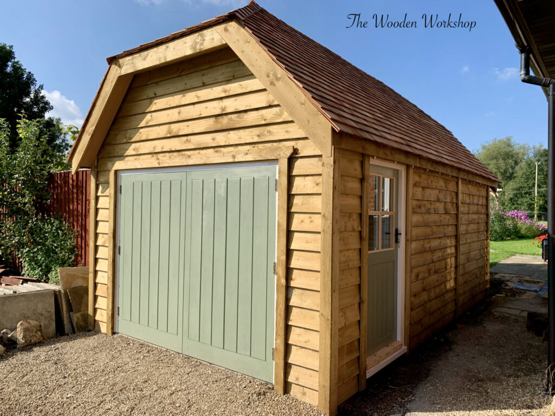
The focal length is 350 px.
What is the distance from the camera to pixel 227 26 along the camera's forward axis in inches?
145

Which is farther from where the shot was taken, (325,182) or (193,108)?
(193,108)

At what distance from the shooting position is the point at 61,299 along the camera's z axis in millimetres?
5441

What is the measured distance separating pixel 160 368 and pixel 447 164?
4.85 m

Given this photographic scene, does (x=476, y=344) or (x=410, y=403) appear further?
(x=476, y=344)

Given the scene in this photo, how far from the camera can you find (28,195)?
738 cm

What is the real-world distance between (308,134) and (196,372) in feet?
9.37

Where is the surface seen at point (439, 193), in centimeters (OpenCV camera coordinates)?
(248, -23, 541)

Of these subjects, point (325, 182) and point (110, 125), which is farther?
point (110, 125)

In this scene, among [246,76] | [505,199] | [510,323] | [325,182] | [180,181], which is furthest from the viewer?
[505,199]

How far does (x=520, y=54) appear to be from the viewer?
3682mm

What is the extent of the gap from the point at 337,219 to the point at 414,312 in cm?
233

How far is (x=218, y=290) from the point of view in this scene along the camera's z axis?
409 cm

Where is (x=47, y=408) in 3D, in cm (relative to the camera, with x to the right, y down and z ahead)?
(-212, 185, 324)

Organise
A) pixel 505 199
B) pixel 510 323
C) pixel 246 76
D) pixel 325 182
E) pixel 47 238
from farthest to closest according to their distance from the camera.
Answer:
pixel 505 199 → pixel 47 238 → pixel 510 323 → pixel 246 76 → pixel 325 182

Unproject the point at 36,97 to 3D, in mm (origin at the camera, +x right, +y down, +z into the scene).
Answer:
(-13838, -6321, 20203)

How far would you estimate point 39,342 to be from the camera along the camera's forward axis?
4953mm

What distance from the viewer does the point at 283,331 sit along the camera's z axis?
11.2 ft

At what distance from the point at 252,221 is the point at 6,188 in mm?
6578

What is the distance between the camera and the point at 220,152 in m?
4.08

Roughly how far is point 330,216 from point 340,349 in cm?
123

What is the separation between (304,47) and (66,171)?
5.49 m

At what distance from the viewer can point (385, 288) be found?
4.25 metres
